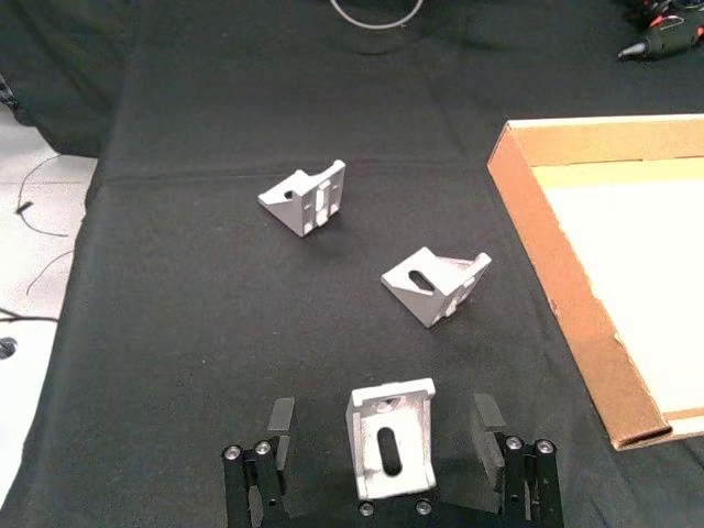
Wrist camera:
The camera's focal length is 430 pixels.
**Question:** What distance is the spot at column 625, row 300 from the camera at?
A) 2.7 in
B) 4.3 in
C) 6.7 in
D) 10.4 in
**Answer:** D

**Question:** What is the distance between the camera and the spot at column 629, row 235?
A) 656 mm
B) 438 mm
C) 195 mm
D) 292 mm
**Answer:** D

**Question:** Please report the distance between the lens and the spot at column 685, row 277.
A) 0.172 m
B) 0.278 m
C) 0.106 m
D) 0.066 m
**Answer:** B

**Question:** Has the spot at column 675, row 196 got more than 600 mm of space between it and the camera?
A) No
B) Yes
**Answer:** A

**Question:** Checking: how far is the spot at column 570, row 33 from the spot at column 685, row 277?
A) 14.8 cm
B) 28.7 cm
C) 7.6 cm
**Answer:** B

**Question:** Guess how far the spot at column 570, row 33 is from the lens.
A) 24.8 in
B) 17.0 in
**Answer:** B

